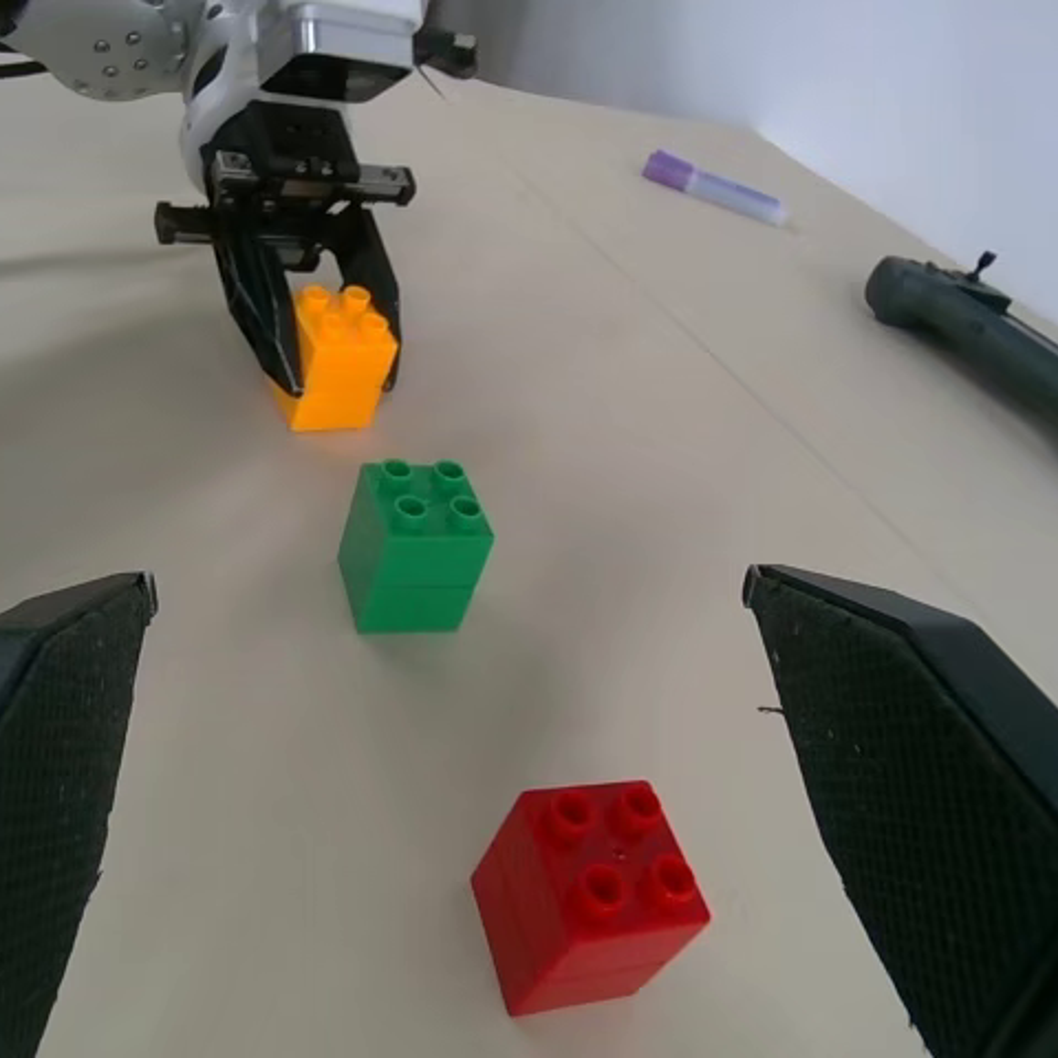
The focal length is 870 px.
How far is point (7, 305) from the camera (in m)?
0.330
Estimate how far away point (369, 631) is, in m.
0.249
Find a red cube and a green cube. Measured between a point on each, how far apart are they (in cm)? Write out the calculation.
Red cube: pixel (583, 882), depth ≈ 16.2 cm
Green cube: pixel (415, 530), depth ≈ 22.9 cm
Offset across the image ≈ 7.3 cm
Depth offset = 22.9 - 16.2 = 6.7 cm
Total distance = √(offset across the image² + depth offset²) = √(7.3² + 6.7²) = 9.9 cm
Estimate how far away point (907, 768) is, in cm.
7.2
